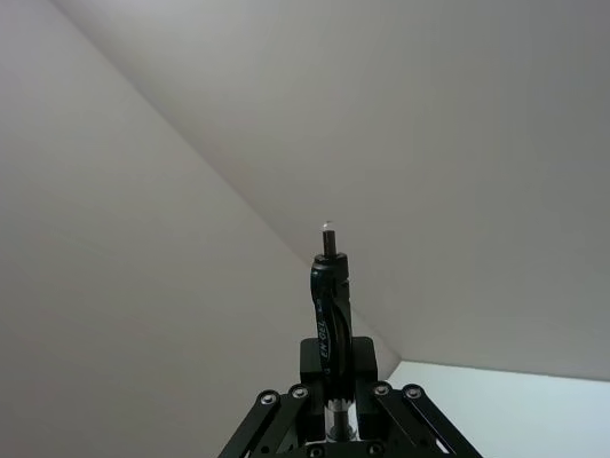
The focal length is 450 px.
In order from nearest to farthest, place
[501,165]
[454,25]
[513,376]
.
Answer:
[454,25] → [501,165] → [513,376]

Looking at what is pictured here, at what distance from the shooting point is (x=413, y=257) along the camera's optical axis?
0.61 meters

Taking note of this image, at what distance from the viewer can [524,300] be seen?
1.603 ft

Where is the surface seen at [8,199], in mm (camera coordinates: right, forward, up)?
(-531, 826, 53)

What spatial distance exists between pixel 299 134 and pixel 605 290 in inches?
15.15

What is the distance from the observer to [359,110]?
0.46m

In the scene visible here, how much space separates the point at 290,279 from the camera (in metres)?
1.00

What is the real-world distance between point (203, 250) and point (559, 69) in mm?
777

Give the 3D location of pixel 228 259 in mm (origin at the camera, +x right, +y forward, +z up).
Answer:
(-160, 960, -63)

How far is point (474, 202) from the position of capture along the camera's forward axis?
0.43 m

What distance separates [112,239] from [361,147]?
584 millimetres

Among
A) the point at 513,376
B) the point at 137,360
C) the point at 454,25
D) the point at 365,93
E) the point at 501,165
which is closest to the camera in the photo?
the point at 454,25

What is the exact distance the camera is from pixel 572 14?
249 mm

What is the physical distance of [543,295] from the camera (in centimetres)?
45.8

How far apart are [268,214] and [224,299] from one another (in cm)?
19.6

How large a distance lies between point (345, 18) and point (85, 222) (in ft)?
2.25

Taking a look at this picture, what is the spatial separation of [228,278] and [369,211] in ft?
1.46

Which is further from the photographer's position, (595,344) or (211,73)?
(211,73)

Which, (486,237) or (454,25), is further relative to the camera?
(486,237)

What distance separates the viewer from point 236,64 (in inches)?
22.39

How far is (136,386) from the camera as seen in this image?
0.85m

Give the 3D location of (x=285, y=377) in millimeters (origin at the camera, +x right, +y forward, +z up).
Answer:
(-39, 955, -310)

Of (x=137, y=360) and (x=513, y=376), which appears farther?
(x=137, y=360)
